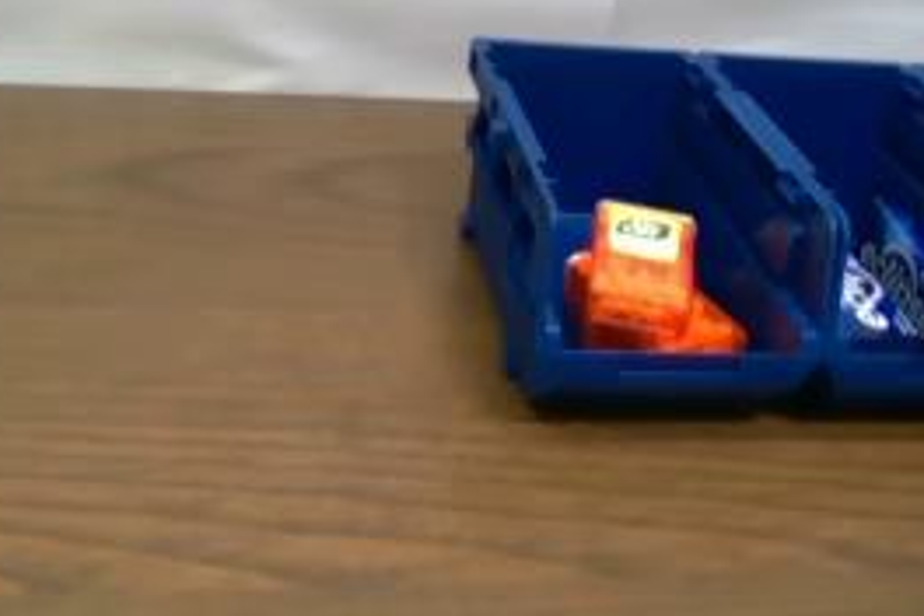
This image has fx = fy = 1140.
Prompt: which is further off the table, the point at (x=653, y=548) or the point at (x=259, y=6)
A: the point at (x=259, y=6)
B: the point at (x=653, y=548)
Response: A

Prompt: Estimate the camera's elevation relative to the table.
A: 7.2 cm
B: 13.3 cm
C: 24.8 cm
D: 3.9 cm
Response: C

